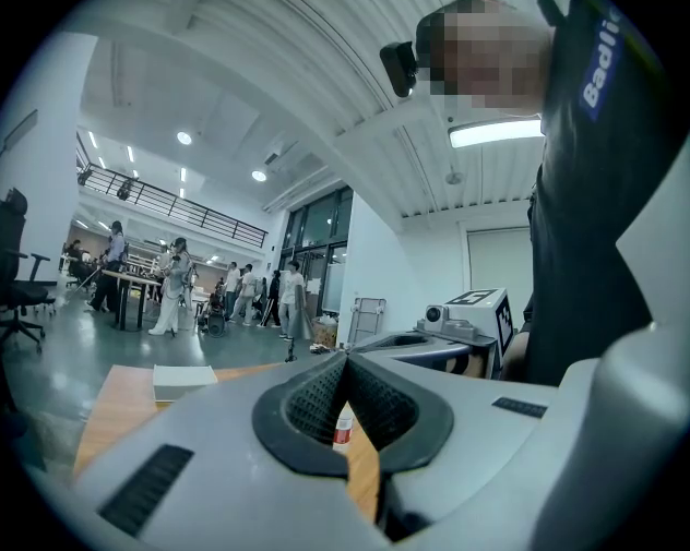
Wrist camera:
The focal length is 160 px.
### Depth of the spot at pixel (335, 291) from the viewer?
A: 3.84 m
B: 1.86 m
A

### Is the camera closer to the spot at pixel (376, 254) than to the spot at pixel (283, 179)?
A: No
B: Yes
B

### Depth reading at the spot at pixel (360, 268)?
A: 6.19 m
B: 3.25 m
C: 1.71 m
D: 0.90 m
B

### Is the spot at pixel (217, 176) less than 1.6 m from the camera?
A: Yes
B: No
B

